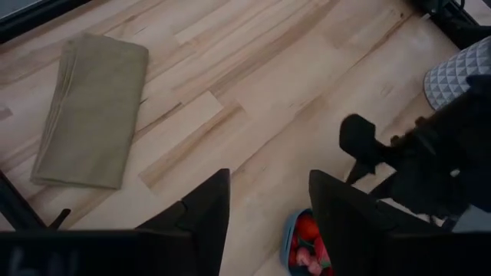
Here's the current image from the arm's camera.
how far forward along the gripper's axis is the tan cloth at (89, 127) relative to the finger tips
[inches]
about 10.1 inches

With respect to the gripper, is the tan cloth located on the left or on the right?
left

